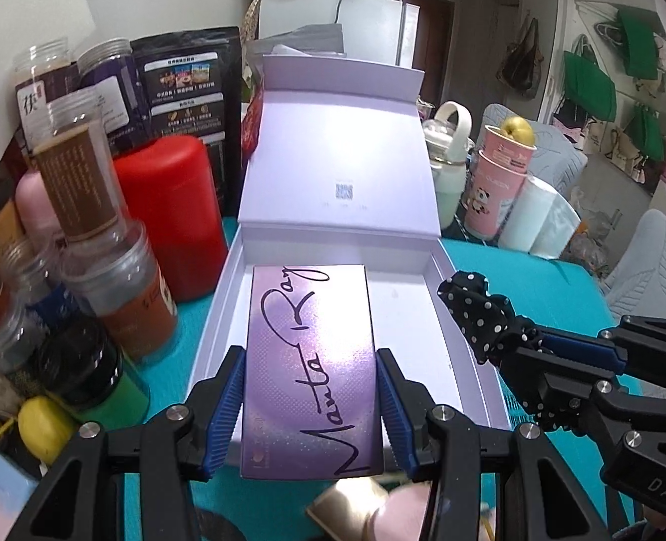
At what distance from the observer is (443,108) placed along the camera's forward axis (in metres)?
0.394

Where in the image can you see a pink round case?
(403, 521)

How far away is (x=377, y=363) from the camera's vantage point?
0.369 feet

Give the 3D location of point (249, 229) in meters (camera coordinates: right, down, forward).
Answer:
(-0.087, -0.044, 0.313)

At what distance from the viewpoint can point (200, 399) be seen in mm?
82

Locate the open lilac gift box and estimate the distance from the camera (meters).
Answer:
(463, 353), 0.258 meters

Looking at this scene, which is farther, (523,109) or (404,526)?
(523,109)

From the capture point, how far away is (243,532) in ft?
0.479

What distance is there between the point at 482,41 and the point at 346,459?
3.314 m

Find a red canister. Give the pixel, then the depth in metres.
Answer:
(173, 216), 0.237 metres

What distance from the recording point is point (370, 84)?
376 mm

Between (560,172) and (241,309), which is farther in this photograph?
(560,172)

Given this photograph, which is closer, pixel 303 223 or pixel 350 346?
pixel 350 346

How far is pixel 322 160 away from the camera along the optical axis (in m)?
0.344

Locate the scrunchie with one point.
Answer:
(483, 311)

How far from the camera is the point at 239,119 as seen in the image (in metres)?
0.336

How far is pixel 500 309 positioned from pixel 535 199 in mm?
378

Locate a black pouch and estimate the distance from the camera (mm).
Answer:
(188, 87), 275 mm

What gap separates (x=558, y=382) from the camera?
9.1 centimetres

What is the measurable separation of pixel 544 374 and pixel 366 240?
9.83 inches

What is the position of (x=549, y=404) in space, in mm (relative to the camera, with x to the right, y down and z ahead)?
(90, 53, 94)

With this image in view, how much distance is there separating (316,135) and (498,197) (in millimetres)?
285
